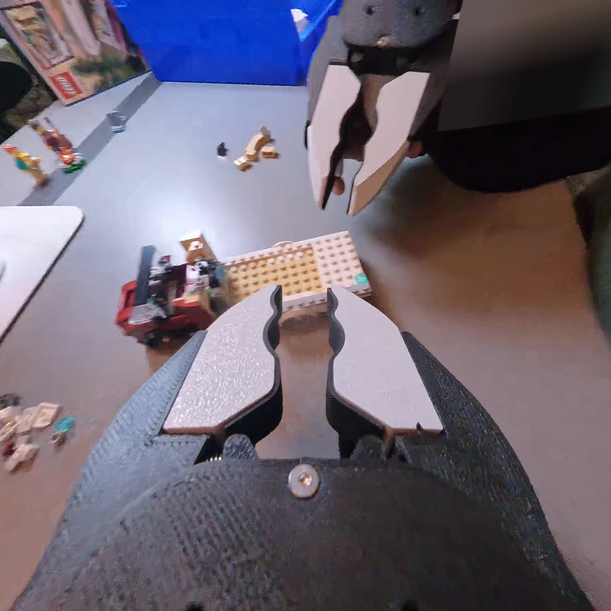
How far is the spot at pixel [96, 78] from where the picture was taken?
approximately 44 cm
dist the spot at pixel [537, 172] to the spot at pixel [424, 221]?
approximately 12 cm
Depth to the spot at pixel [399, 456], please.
approximately 6 cm
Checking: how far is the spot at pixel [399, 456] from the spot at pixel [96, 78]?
approximately 69 cm
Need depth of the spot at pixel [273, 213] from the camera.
approximately 27 cm
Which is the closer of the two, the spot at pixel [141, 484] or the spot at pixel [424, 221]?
the spot at pixel [141, 484]
